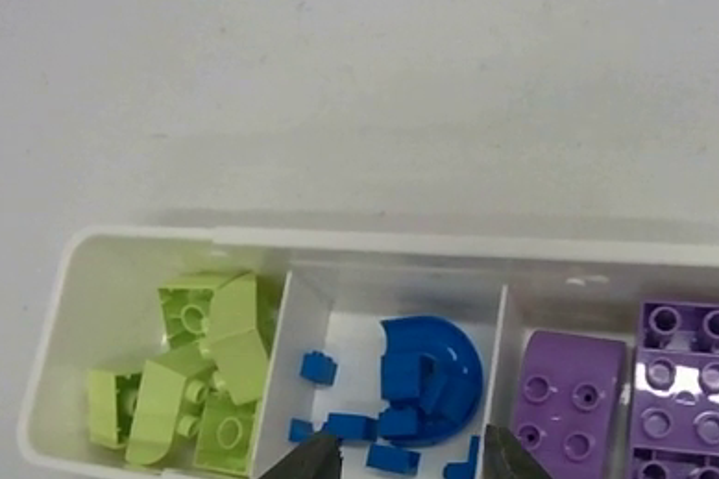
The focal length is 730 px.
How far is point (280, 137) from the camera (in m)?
0.351
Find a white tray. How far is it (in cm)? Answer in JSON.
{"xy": [503, 285], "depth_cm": 25.7}
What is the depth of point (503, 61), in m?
0.323
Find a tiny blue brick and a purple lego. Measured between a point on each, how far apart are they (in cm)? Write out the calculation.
Tiny blue brick: pixel (385, 457), depth ≈ 27.7 cm
Purple lego: pixel (570, 378), depth ≈ 23.7 cm
Gap across the image ≈ 7.0 cm
Depth gap = 27.7 − 23.7 = 4.0 cm
Total distance = √(gap across the image² + depth gap²) = √(7.0² + 4.0²) = 8.1 cm
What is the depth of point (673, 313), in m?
0.225
